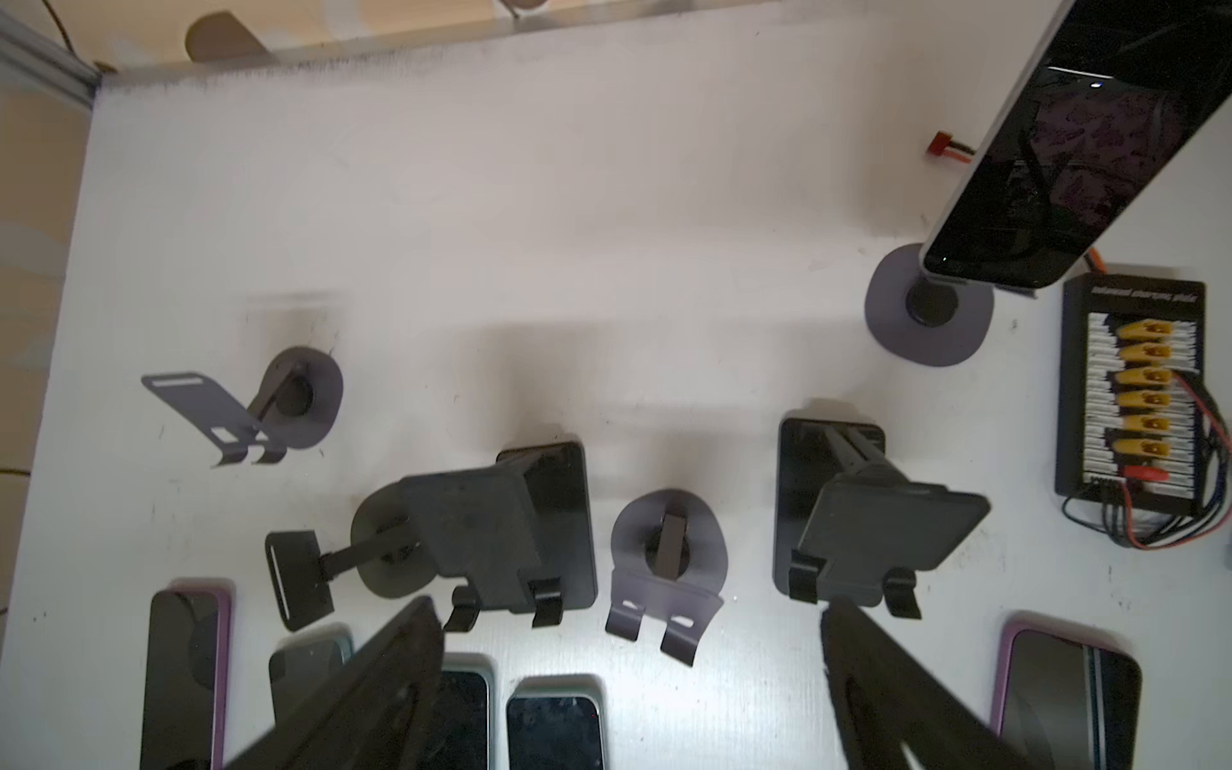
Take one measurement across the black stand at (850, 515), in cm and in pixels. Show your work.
True size ≈ 11.9 cm
Edges: (776, 503), (967, 534)
Size in the image = sqrt((967 - 776)^2 + (534 - 503)^2) = 193 px
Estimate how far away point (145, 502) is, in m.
0.392
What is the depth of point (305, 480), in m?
0.371
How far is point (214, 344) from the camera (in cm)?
40.2
